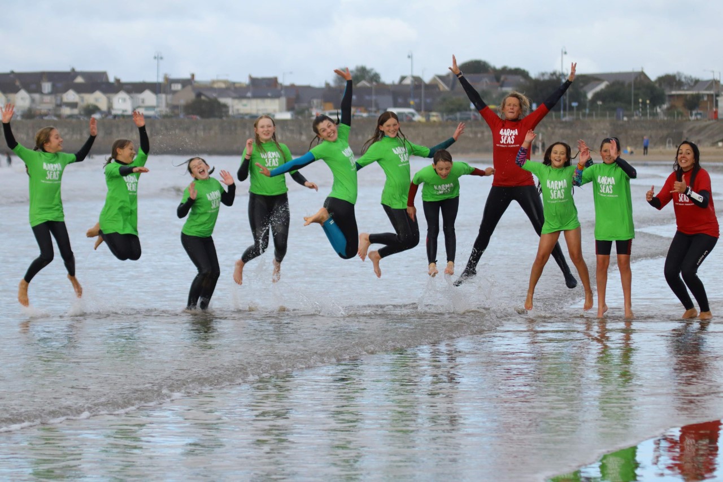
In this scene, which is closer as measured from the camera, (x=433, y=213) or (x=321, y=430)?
(x=321, y=430)

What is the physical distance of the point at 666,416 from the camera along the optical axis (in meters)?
10.6

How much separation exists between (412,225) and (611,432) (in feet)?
29.9

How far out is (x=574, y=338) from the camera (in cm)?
1536

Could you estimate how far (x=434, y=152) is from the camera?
19.0m

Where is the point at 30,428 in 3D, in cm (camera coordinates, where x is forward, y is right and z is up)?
(1055, -178, -101)

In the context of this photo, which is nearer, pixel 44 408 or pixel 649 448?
pixel 649 448

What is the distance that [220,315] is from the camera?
59.8 feet

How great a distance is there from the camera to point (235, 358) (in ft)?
46.1

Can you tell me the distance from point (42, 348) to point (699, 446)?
6.79m

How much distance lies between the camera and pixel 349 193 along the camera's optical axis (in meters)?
18.5

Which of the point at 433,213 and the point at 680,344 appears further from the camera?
the point at 433,213

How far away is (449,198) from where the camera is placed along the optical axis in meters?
19.1

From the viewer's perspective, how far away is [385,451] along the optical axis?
9547mm

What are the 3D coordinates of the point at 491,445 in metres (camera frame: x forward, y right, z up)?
(9.68, 0.64, -1.01)

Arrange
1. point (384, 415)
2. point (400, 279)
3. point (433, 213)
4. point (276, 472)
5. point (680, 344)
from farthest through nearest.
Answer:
point (400, 279)
point (433, 213)
point (680, 344)
point (384, 415)
point (276, 472)

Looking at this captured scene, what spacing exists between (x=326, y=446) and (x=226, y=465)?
76 centimetres

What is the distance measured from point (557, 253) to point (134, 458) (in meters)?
10.2

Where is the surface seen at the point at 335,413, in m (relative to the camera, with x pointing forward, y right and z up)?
(10.96, -0.15, -0.96)

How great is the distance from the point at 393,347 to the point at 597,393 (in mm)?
3574

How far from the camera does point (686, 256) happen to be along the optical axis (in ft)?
55.4

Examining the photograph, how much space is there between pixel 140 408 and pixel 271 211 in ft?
25.6

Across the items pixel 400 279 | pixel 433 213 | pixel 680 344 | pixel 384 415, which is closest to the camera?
pixel 384 415
